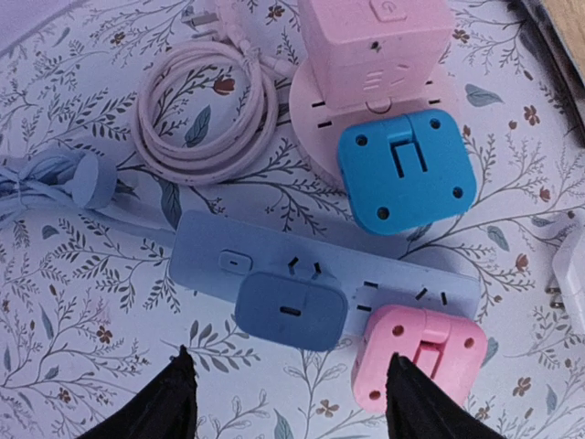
Input: How far left or right should I steer the arm to line up with the socket strip near (218, 251)?
Output: left 3.9 cm
Input: Forward gap along the approach axis between gripper tips and the socket strip near (218, 251)?
Output: 7.5 cm
